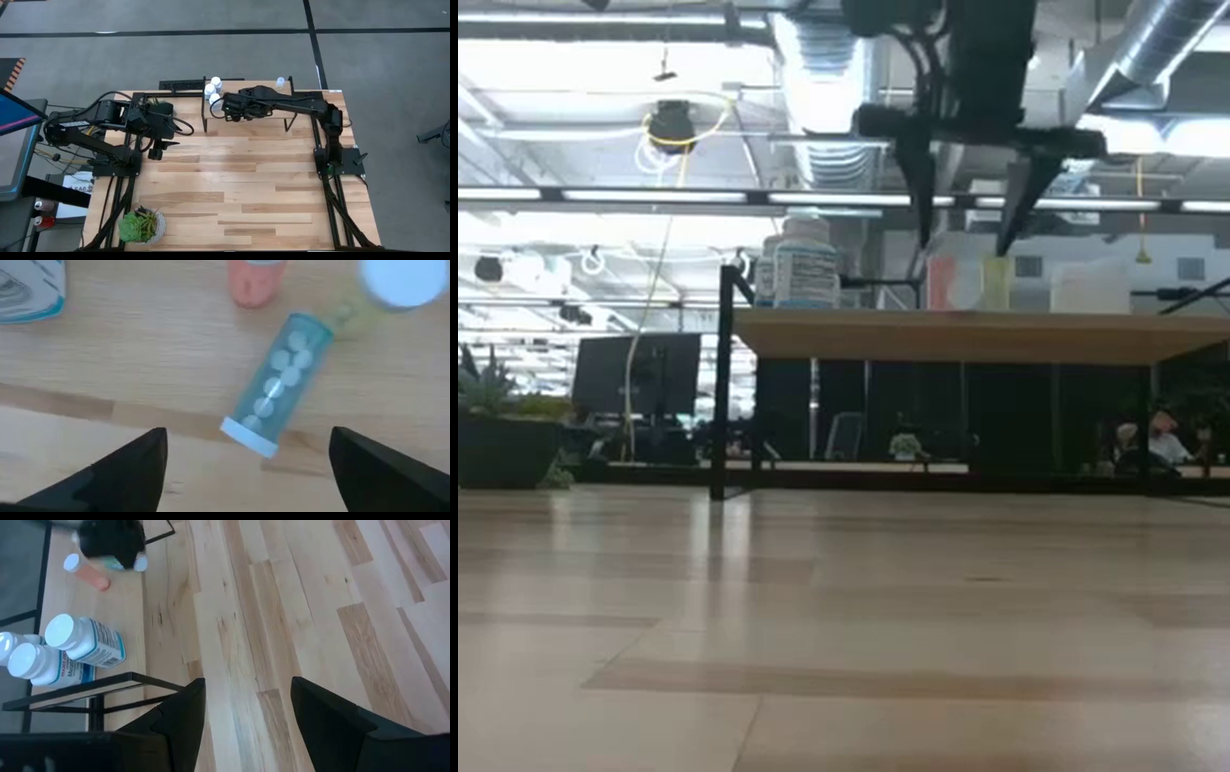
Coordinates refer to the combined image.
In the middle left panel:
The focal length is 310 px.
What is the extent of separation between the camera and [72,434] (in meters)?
0.303

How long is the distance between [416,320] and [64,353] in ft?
0.589

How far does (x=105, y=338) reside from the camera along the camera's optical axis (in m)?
0.160

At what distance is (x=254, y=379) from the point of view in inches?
5.89

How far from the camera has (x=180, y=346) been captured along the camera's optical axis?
0.521 feet

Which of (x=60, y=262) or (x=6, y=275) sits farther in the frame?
(x=60, y=262)

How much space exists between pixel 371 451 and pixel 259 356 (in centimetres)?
8.3

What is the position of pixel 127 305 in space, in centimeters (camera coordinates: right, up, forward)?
(-5.0, 4.1, 16.1)

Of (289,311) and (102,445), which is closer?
(289,311)

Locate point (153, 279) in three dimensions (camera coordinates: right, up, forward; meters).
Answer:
(-0.037, 0.055, 0.162)

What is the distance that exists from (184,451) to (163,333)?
167mm

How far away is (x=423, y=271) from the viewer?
9.1 cm

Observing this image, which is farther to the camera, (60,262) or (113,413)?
(113,413)

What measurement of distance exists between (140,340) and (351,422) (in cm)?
11.3

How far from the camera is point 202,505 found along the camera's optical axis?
0.969 feet

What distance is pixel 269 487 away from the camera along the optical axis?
0.296 m

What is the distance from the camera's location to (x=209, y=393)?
0.157 m

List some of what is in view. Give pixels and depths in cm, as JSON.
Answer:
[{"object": "white cap", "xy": [403, 266], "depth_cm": 9.2}, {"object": "shelf", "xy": [151, 347], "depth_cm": 15.9}]
